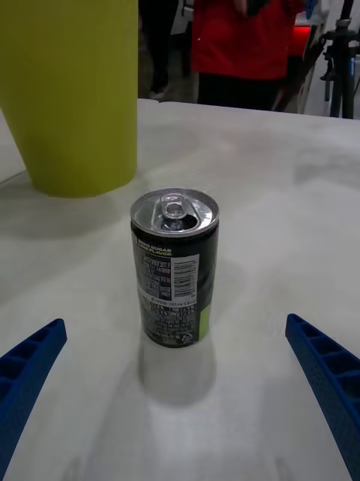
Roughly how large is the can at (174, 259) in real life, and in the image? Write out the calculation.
Actual size ≈ 11.1 cm
Opposite edges: (174, 188), (174, 346)
Size in the image = 346 − 188 = 158 px
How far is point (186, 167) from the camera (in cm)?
46.8
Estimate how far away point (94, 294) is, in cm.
25.6
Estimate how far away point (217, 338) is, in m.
0.221
